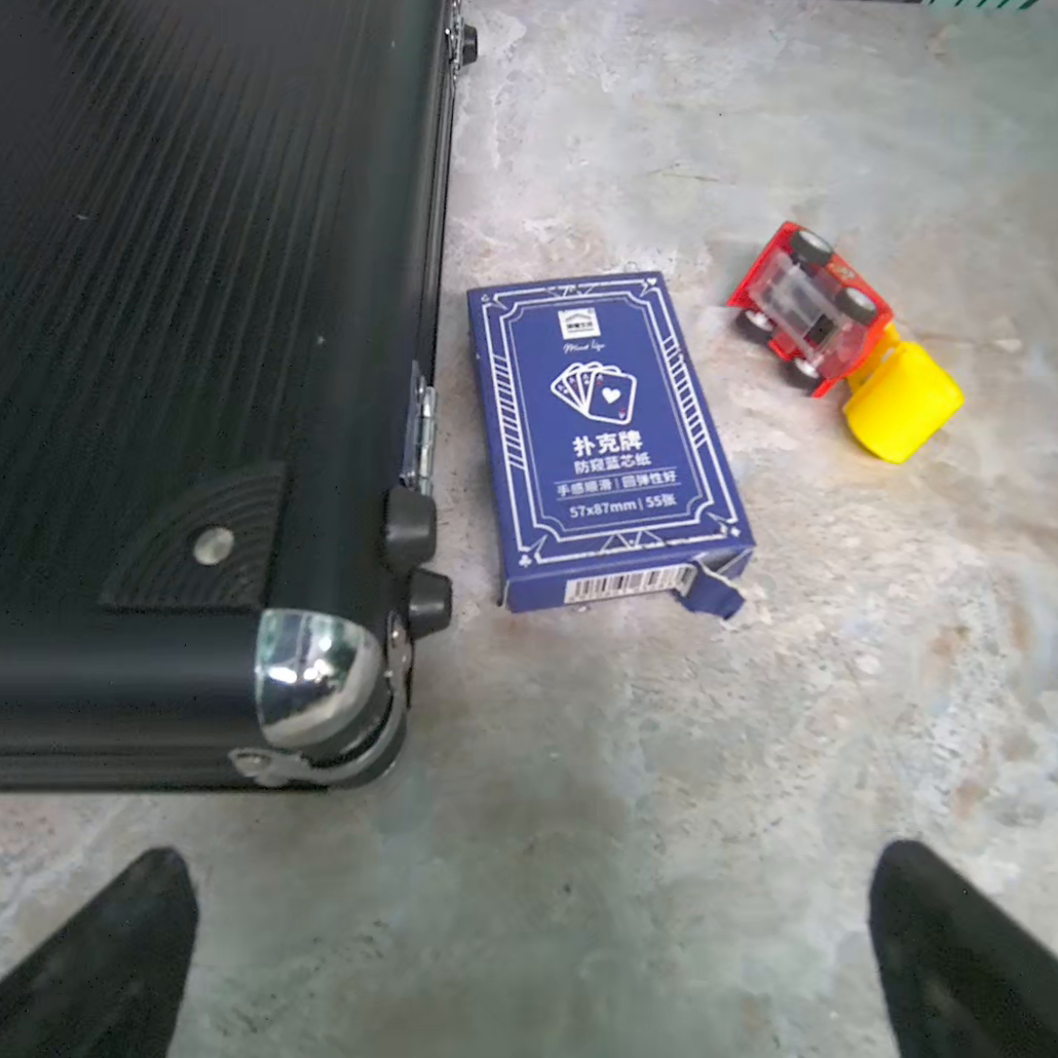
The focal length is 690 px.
**Estimate the distance between the camera and the toy car located at <806, 301>. Tell me briefly.**
It's about 20.1 cm away.

**I'm curious how long the toy car located at <806, 301> is. Tell me briefly.**
Approximately 6.8 cm.

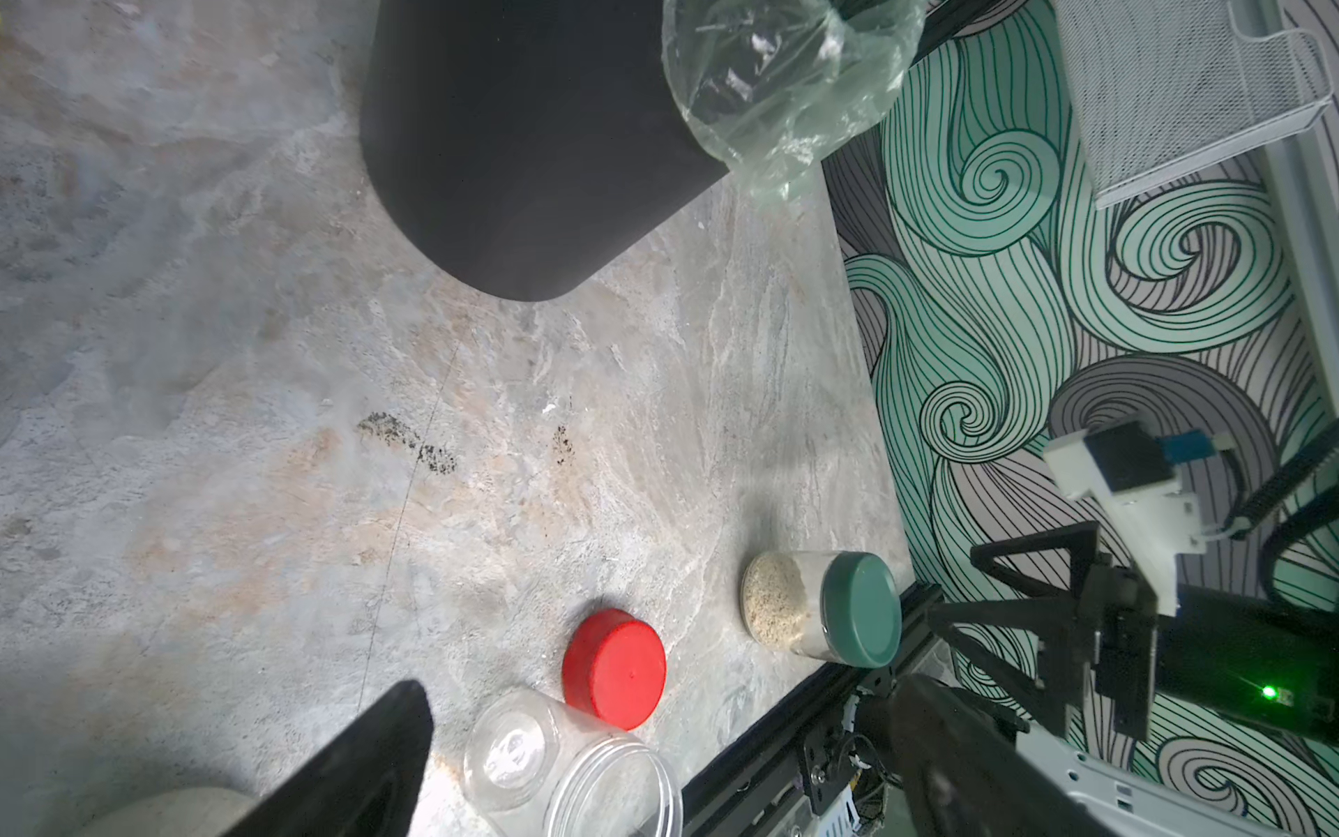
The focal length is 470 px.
**Estimate the distance between the camera and the jar located at <820, 602>. Tell me briefly.**
It's about 37.0 cm away.

**I'm curious how long the jar located at <820, 602> is. Tell me briefly.**
Approximately 13.0 cm.

